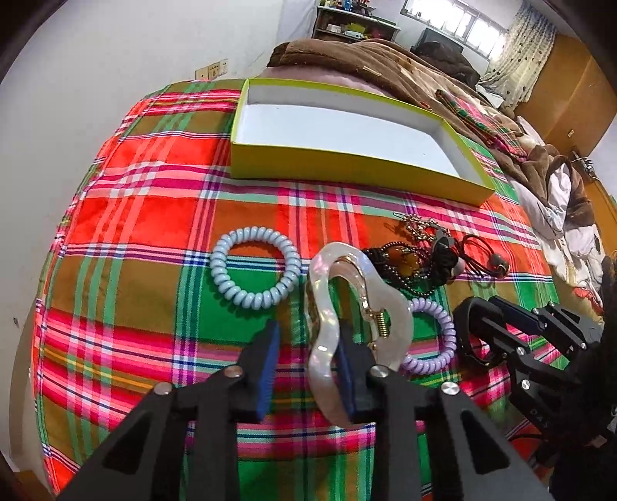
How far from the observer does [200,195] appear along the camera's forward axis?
0.500 feet

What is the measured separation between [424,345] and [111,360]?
0.20m

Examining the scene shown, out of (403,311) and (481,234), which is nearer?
(403,311)

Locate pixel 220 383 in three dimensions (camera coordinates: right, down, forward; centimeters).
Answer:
(-2.9, 4.0, 7.0)

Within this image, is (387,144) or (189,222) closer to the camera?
(189,222)

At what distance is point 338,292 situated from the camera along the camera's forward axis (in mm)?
142

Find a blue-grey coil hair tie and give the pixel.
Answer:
(255, 266)

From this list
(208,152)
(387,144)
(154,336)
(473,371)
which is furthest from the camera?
(387,144)

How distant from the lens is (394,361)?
108 mm

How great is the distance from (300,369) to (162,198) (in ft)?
0.48

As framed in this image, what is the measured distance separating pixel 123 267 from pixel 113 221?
0.04 m

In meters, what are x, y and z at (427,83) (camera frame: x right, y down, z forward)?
(0.449, -0.667, 0.590)

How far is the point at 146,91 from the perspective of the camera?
0.55m

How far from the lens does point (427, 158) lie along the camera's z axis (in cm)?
23.6

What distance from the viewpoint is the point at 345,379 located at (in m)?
0.08

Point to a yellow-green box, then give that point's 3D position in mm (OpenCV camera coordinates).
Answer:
[347, 162], at (32, -76, 162)

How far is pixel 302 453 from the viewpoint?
0.10m

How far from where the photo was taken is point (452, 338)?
0.13 metres

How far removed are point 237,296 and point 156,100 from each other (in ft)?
0.98
